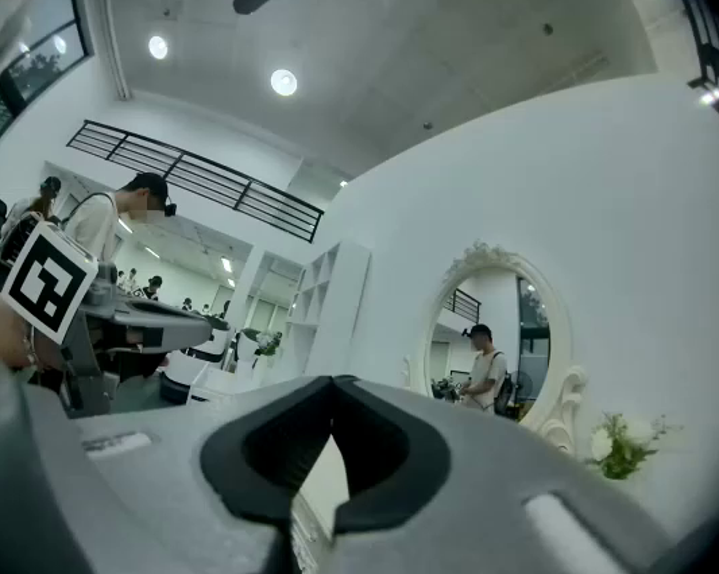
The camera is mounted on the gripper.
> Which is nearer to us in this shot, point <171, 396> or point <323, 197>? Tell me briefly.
Between point <171, 396> and point <323, 197>, the lens is nearest to point <171, 396>.
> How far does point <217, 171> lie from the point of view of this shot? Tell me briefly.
The camera sees point <217, 171> at a depth of 3.03 m.
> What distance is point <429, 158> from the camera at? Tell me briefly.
Looking through the camera, point <429, 158> is about 1.29 m away.
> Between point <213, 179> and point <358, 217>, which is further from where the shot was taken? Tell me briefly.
Measured from the camera, the farther of point <358, 217> and point <213, 179> is point <213, 179>.
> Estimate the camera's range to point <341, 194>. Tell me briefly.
Point <341, 194> has a depth from the camera of 3.16 m.
